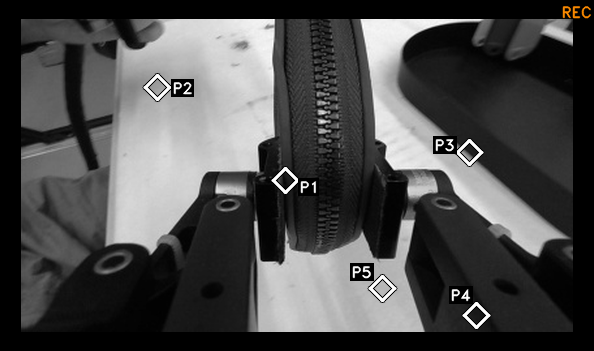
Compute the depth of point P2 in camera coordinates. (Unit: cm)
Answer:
35.0 cm.
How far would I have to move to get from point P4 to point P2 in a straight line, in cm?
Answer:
38.7 cm.
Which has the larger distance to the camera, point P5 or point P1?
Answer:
Point P5.
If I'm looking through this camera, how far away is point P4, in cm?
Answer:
4.9 cm.
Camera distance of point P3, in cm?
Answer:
22.9 cm.
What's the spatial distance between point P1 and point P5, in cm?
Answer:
11.6 cm.
